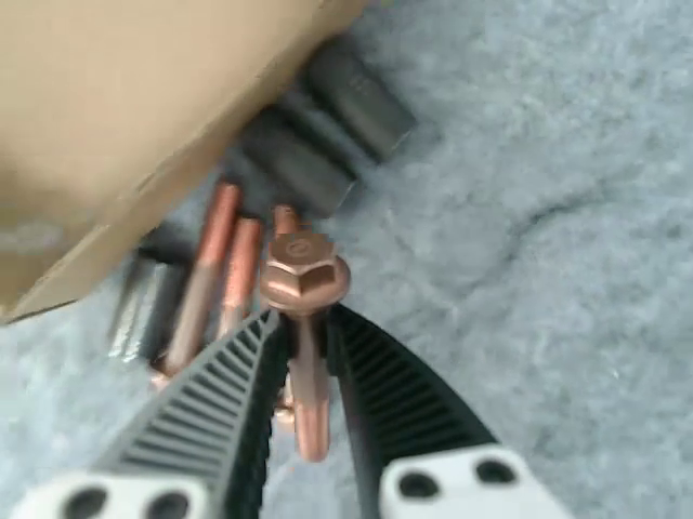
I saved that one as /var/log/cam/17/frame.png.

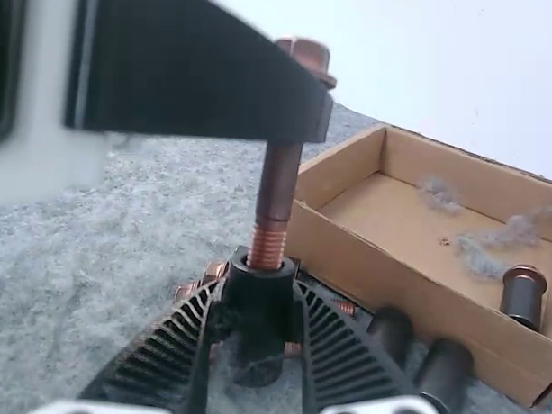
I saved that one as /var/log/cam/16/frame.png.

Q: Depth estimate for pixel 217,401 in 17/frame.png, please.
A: Along the camera's viewing axis, pixel 217,401 in 17/frame.png is 9.2 centimeters out.
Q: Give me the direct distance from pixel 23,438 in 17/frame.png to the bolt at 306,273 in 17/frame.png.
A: From pixel 23,438 in 17/frame.png to the bolt at 306,273 in 17/frame.png it is 14.5 centimeters.
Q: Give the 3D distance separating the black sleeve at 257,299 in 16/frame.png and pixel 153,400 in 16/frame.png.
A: Between the black sleeve at 257,299 in 16/frame.png and pixel 153,400 in 16/frame.png, the distance is 4.2 centimeters.
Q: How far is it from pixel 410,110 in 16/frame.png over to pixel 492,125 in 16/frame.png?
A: In the real scene, pixel 410,110 in 16/frame.png and pixel 492,125 in 16/frame.png are separated by 8.5 centimeters, point to point.
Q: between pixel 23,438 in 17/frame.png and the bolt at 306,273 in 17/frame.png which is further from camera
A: In terms of distance to the camera, between pixel 23,438 in 17/frame.png and the bolt at 306,273 in 17/frame.png the larger belongs to pixel 23,438 in 17/frame.png.
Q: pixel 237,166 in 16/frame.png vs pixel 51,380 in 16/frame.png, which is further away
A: Comparing how far pixel 237,166 in 16/frame.png and pixel 51,380 in 16/frame.png are from the camera, the farther is pixel 237,166 in 16/frame.png.
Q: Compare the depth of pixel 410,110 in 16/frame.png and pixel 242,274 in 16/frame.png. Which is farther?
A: As for pixel 410,110 in 16/frame.png and pixel 242,274 in 16/frame.png, the farther away is pixel 410,110 in 16/frame.png.
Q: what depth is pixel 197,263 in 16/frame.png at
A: The picture puts pixel 197,263 in 16/frame.png at a depth of 24.3 centimeters.
